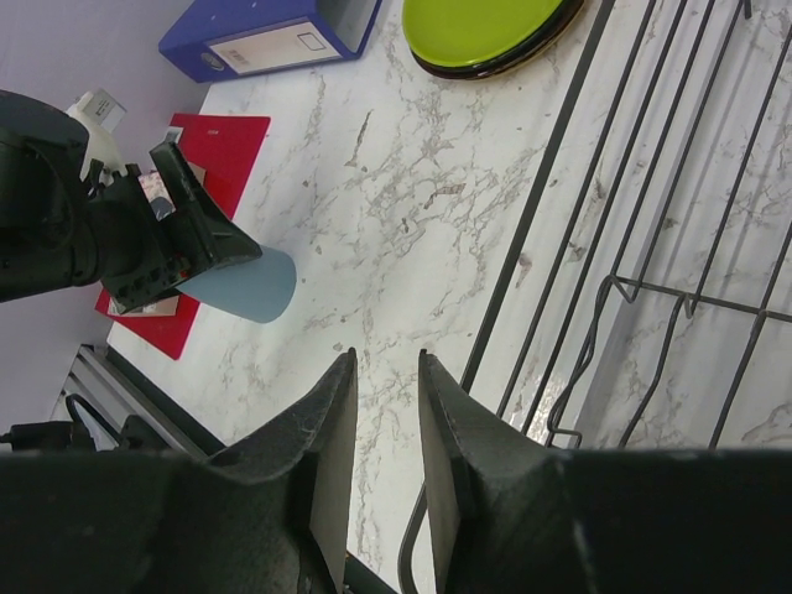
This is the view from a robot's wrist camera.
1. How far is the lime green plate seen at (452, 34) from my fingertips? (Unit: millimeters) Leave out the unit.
358
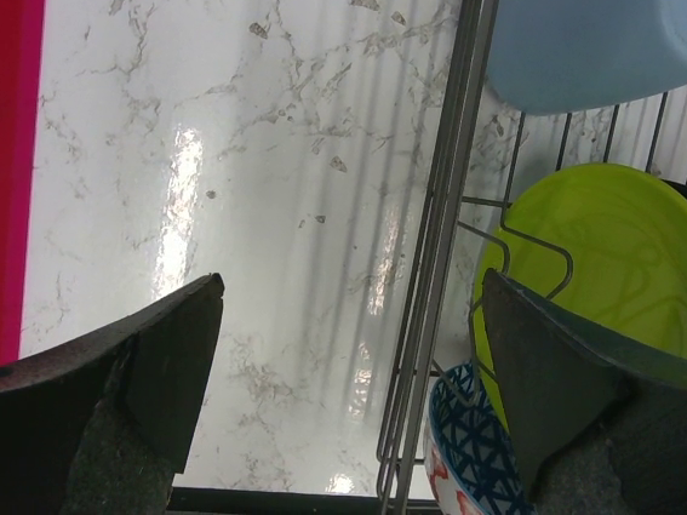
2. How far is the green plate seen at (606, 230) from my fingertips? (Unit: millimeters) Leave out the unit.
149
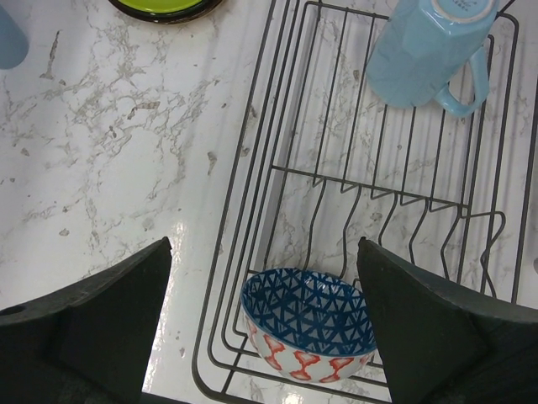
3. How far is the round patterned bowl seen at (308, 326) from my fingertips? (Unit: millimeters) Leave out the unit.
187
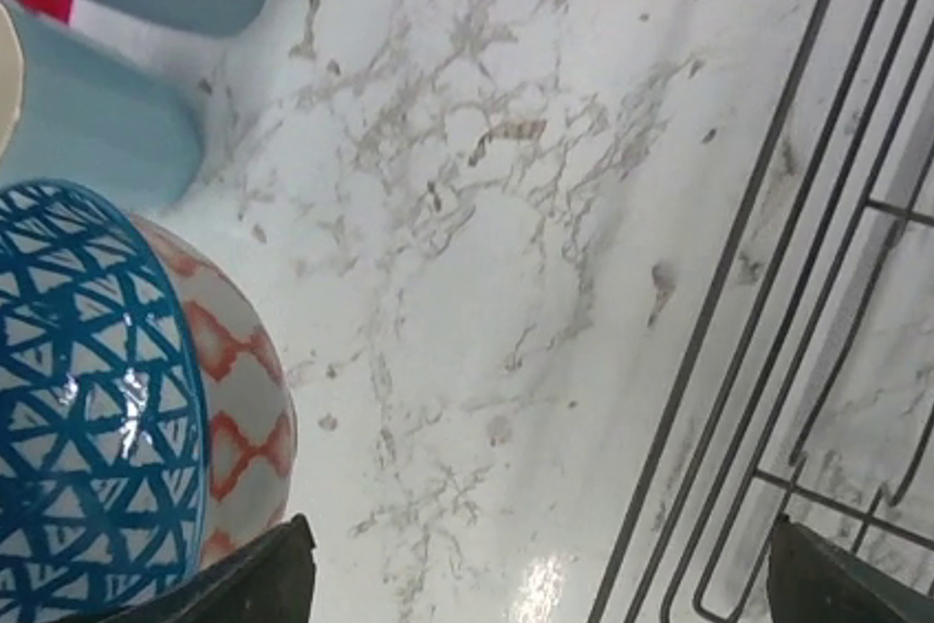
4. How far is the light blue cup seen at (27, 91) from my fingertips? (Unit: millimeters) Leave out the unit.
323
